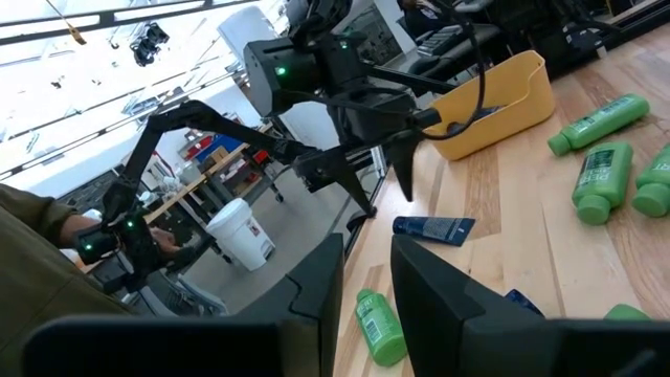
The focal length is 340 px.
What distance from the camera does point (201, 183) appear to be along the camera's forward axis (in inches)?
133.51

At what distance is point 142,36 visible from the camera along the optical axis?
3.999m

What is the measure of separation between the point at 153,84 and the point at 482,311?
4.924 m

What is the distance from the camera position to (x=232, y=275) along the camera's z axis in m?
3.181

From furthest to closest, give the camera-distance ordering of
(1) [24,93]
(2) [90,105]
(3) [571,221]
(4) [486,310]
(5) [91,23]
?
(2) [90,105] → (1) [24,93] → (5) [91,23] → (3) [571,221] → (4) [486,310]

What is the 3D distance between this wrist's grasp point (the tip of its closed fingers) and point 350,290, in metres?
0.360

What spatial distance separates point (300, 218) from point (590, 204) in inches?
125.04

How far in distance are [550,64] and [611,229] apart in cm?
45.0

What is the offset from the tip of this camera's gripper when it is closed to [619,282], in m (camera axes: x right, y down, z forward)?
(0.198, 0.047, 0.141)

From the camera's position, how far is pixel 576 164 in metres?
0.385

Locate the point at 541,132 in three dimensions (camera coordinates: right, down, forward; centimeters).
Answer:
(29.5, -8.7, 48.9)

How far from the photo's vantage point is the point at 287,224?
3.498m

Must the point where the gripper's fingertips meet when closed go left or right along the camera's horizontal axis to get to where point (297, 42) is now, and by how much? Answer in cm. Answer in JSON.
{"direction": "left", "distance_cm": 5.2}

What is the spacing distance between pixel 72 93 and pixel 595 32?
467.6 centimetres

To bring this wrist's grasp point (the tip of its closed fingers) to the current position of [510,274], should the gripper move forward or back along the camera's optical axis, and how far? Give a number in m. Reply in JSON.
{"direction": "forward", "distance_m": 0.207}

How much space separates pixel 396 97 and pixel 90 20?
3.978 m

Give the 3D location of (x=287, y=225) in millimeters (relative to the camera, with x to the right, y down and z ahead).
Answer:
(-499, 334, 3465)

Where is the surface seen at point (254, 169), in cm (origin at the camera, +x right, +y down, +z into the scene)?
(-108.5, -31.1, 453.8)

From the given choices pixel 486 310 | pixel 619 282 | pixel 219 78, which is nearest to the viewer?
pixel 486 310

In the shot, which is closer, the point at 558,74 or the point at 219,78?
the point at 558,74

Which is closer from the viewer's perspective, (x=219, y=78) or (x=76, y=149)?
(x=76, y=149)

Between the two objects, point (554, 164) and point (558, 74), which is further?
point (558, 74)

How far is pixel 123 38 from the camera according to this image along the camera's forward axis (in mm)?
3946

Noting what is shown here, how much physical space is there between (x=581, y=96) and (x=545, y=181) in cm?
20.9

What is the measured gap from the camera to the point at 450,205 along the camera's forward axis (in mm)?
477

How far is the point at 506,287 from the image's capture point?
1.005 feet

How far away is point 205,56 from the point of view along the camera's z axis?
4445 millimetres
